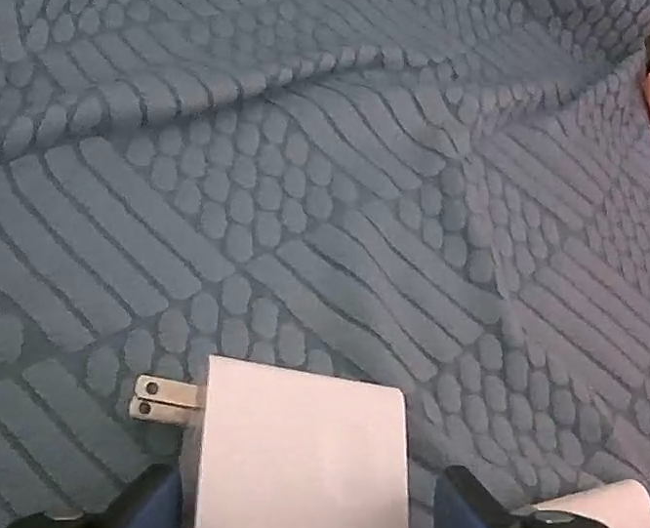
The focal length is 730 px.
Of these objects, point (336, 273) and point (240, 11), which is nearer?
point (336, 273)

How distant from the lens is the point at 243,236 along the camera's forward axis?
23.4 cm

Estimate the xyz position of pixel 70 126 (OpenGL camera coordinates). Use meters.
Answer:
(-0.081, 0.045, -0.225)

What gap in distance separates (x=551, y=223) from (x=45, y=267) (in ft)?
0.655

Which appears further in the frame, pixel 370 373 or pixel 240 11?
pixel 240 11

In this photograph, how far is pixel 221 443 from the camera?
139 mm

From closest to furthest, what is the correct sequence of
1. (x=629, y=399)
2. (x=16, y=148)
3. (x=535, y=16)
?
(x=16, y=148)
(x=629, y=399)
(x=535, y=16)

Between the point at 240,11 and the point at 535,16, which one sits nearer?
the point at 240,11

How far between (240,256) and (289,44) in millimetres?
110

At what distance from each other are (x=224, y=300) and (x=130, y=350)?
0.034 m

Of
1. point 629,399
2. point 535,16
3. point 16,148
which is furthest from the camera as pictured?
point 535,16

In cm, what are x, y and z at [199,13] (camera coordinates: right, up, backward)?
(-5.0, 10.2, -28.7)

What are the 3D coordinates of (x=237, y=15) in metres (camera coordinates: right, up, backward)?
(-0.036, 0.104, -0.295)

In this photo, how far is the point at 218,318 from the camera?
0.702 feet

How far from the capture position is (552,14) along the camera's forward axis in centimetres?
39.2

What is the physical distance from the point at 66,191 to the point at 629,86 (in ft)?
1.044

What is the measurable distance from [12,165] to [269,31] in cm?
12.8

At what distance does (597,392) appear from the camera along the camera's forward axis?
0.254m

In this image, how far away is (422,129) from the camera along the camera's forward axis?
29.6 cm

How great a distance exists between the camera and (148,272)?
0.699 feet

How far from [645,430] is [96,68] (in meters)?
0.239

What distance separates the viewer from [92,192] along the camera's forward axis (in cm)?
22.1

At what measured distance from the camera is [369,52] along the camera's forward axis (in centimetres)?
30.9
